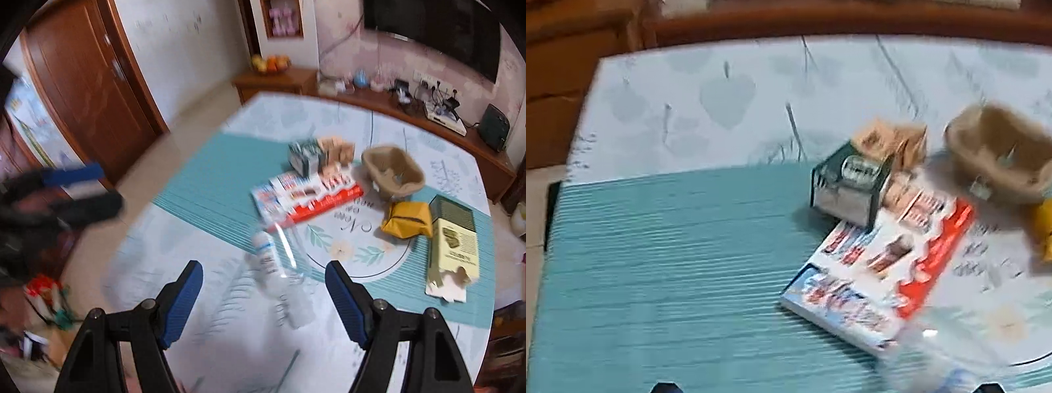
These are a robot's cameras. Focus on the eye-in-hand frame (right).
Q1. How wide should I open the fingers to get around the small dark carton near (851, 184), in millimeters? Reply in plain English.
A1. Looks like 53 mm.

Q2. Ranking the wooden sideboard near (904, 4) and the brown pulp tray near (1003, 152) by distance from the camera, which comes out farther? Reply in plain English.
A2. The wooden sideboard is further.

